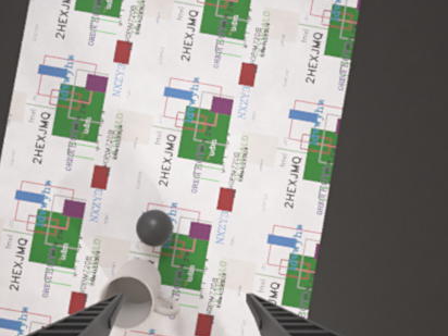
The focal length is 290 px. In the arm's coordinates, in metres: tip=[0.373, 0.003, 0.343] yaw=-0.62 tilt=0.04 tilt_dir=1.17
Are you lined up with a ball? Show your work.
Ball: pixel (154, 227)
Where the gripper would land: (187, 227)
Offset right in the picture ≈ -0.047 m
Offset up in the picture ≈ 0.006 m
Picture right, in the arm's axes = (cos(yaw), sin(yaw)) = (cos(-0.62), sin(-0.62)) = (0.814, -0.581)
Picture up, in the arm's axes = (-sin(yaw), cos(yaw)) = (0.581, 0.814)
Move = offset right · picture right + offset up · picture up = -0.047 · (0.814, -0.581) + 0.006 · (0.581, 0.814) = (-0.035, 0.032) m
Target = tip + move = (0.373, 0.003) + (-0.035, 0.032) = (0.338, 0.035) m
Length of the move = √((-0.035)² + 0.032²) = 0.047 m
Lined up (within 0.02 m)? 0.047 ≥ 0.02, so no
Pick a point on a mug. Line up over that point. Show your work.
Mug: pixel (137, 294)
Where the gripper would land: (187, 227)
Offset right in the picture ≈ -0.080 m
Offset up in the picture ≈ -0.106 m
Picture right, in the arm's axes = (cos(yaw), sin(yaw)) = (cos(-0.62), sin(-0.62)) = (0.814, -0.581)
Picture up, in the arm's axes = (-sin(yaw), cos(yaw)) = (0.581, 0.814)
Move = offset right · picture right + offset up · picture up = -0.080 · (0.814, -0.581) + (-0.106) · (0.581, 0.814) = (-0.127, -0.040) m
Target = tip + move = (0.373, 0.003) + (-0.127, -0.040) = (0.246, -0.037) m
Length of the move = √((-0.127)² + (-0.040)²) = 0.133 m
Already lined up (within 0.02 m)? 0.133 ≥ 0.02, so no
